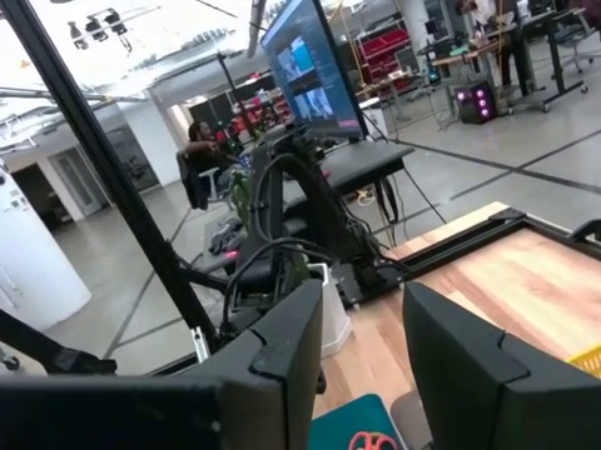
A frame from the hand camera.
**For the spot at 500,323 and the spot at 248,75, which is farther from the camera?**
The spot at 248,75 is more distant.

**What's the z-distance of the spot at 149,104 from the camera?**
About 5.45 m.

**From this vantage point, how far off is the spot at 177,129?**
The camera is 5.41 m from the spot at 177,129.

